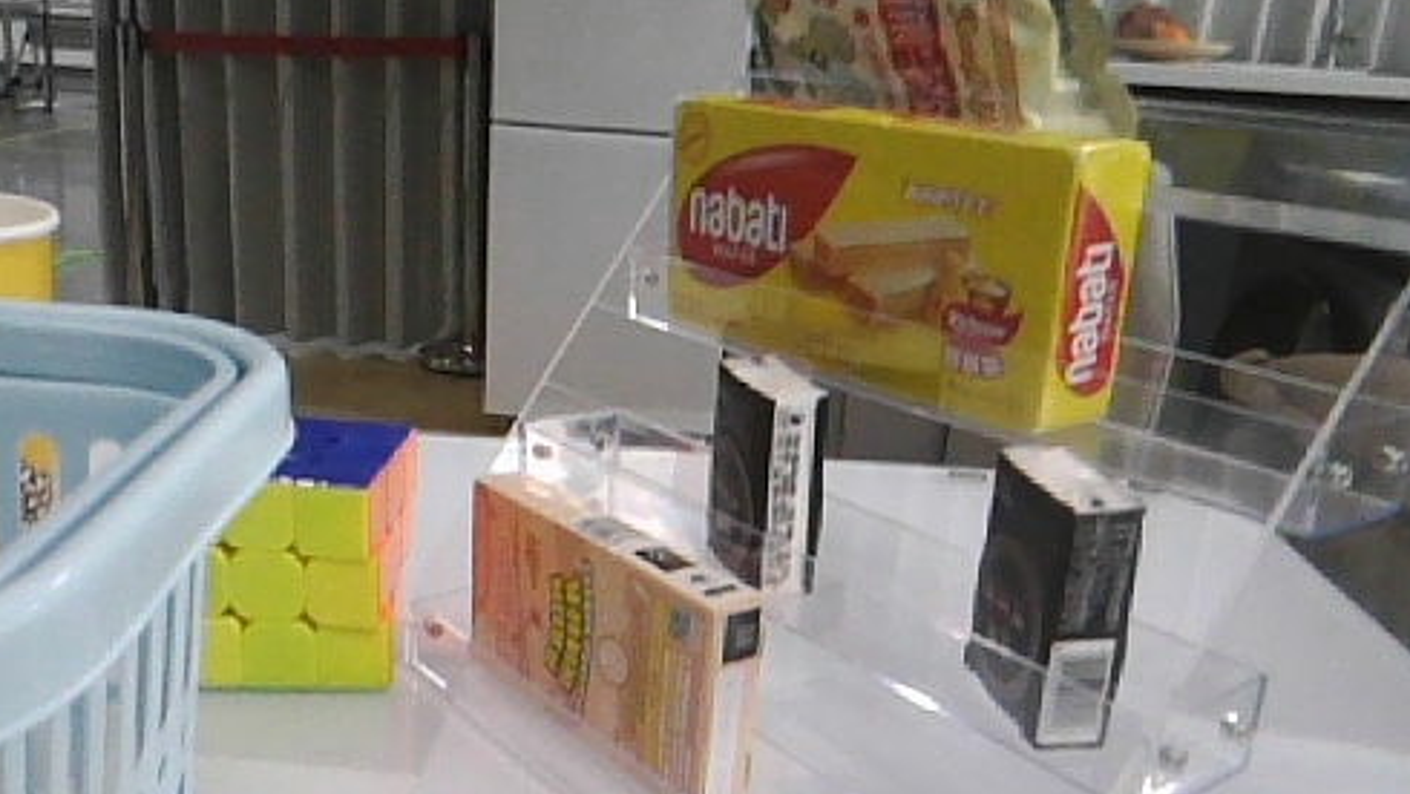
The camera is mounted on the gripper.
Which object is physically narrower, the yellow nabati box located at (939,263) or the small black-and-white box located at (1054,594)? Format: JSON
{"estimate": "small black-and-white box"}
Imagine someone sliding the colour cube located at (306,573) over to the small black-and-white box located at (1054,594). Right or left, in the image? Format: JSON
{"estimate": "right"}
The colour cube located at (306,573) is where the yellow nabati box located at (939,263) has to end up. Which way does it move, left or right? Format: JSON
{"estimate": "left"}
Vertically in the frame, which direction is the colour cube located at (306,573) from the yellow nabati box located at (939,263): down or up? Format: JSON
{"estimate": "down"}
